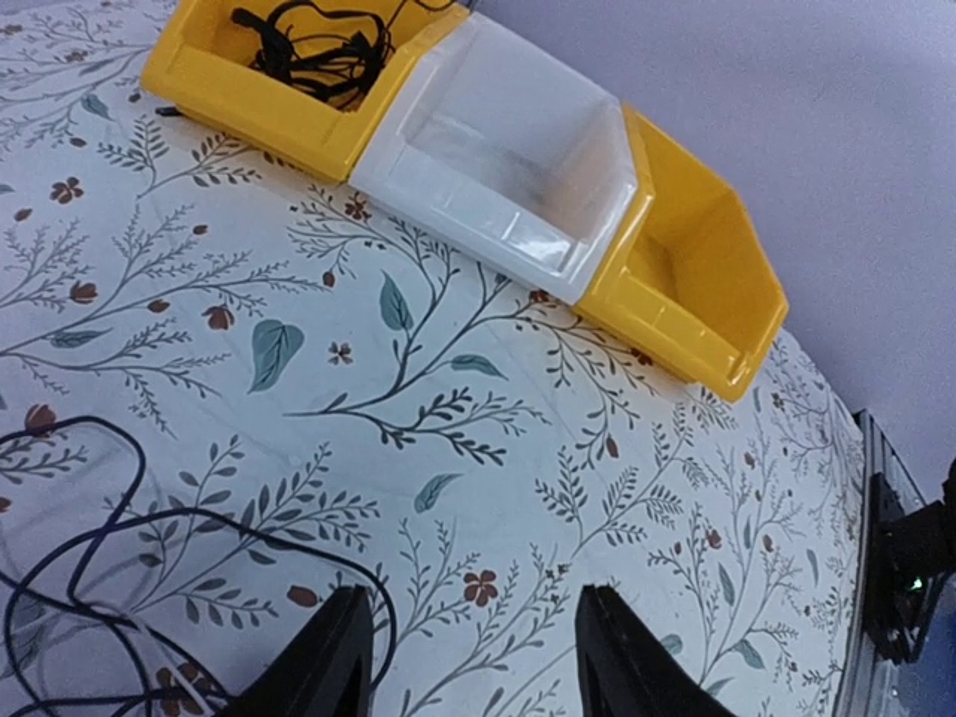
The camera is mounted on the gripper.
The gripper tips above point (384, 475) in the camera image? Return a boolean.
False.

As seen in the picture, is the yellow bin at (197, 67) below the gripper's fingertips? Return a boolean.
False.

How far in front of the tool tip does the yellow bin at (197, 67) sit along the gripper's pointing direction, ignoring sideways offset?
The approach depth from the fingertips to the yellow bin at (197, 67) is about 16.3 cm.

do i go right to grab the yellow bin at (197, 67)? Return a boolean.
False

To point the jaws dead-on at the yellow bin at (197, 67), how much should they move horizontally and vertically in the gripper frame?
The in-plane displacement from the gripper axis to the yellow bin at (197, 67) amounts to 12.9 cm to the left and 12.5 cm up.

